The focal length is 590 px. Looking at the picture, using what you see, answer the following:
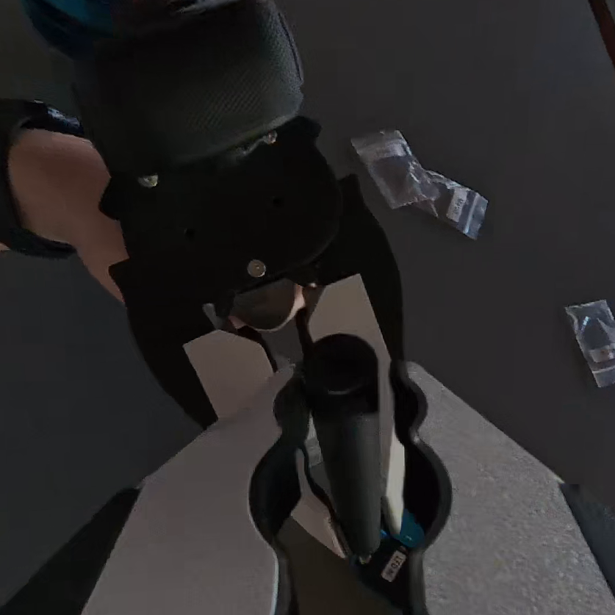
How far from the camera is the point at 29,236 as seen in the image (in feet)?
0.855

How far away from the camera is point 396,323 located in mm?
215

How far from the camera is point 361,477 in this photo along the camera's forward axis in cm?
15.5

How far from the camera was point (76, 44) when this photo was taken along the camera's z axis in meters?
0.371

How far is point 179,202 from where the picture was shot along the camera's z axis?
0.673ft

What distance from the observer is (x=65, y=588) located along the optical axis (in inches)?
2.95

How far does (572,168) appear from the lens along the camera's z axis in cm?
48.7

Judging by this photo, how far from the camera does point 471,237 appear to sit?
435mm

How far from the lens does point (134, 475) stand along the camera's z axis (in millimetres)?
316
